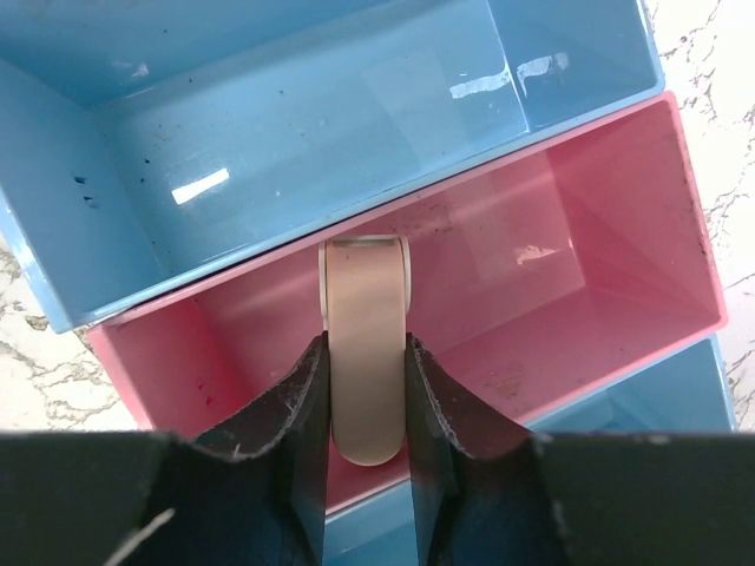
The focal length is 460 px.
Figure out the distance from the fingertips to the pink bin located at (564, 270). Measure in mm. Answer in a sentence. The pink bin is located 106 mm from the end effector's fingertips.
